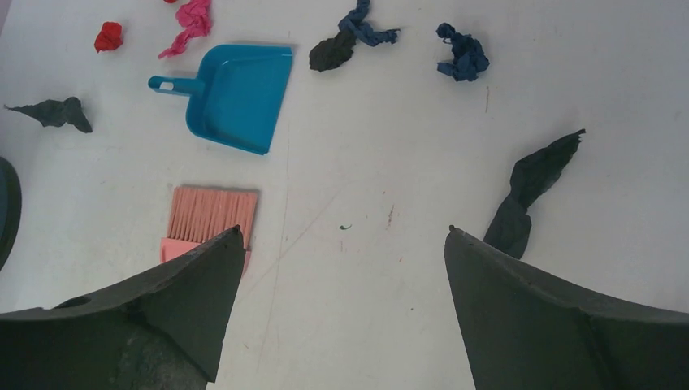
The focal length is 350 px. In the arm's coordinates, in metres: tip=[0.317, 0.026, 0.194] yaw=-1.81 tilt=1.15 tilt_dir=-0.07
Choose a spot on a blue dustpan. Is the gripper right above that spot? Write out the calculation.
Blue dustpan: pixel (236, 91)
Spot straight below the gripper: (415, 256)
Error right in the picture: about -0.205 m
Error up in the picture: about 0.200 m
Picture right, in the arm's axes = (cos(yaw), sin(yaw)) = (cos(-1.81), sin(-1.81)) = (-0.237, -0.972)
Picture up, in the arm's axes = (-sin(yaw), cos(yaw)) = (0.972, -0.237)
Move = error right * picture right + error up * picture up = -0.205 * (-0.237, -0.972) + 0.200 * (0.972, -0.237) = (0.243, 0.152) m
New position = tip + move = (0.317, 0.026) + (0.243, 0.152) = (0.560, 0.178) m
Length of the move = sqrt(0.243^2 + 0.152^2) = 0.287 m
Lined up (within 0.02 m)? 0.287 >= 0.02, so no
